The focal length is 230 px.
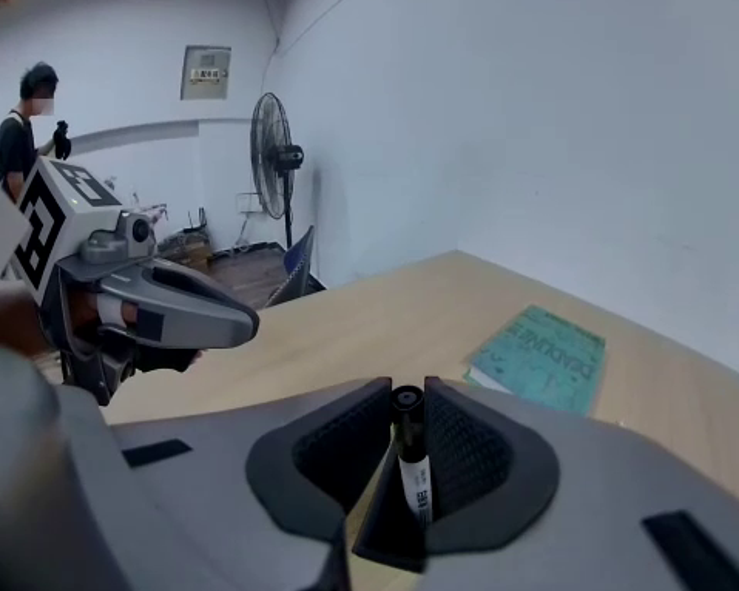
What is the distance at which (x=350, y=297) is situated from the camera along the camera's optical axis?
0.507 m

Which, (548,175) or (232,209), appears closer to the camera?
(548,175)

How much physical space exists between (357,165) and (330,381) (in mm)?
1065

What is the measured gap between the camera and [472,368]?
0.307 metres

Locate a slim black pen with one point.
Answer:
(415, 477)

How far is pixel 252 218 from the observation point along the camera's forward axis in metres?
2.364

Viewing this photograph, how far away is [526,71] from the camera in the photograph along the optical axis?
367 mm

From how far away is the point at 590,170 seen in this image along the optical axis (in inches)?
14.32

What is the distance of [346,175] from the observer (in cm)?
115.6

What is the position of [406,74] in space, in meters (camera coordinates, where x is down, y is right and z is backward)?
(-0.854, 0.112, -0.663)

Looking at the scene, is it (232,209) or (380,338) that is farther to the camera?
(232,209)

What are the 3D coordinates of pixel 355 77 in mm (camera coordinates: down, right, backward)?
(-1066, -113, -874)

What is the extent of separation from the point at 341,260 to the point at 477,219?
933 mm

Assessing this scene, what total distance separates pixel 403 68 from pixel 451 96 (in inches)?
11.39

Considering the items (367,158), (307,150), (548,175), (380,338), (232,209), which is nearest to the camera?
(380,338)

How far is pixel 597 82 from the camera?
0.248 m

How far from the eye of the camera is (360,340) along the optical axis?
39.4 cm

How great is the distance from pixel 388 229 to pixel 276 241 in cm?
193.8
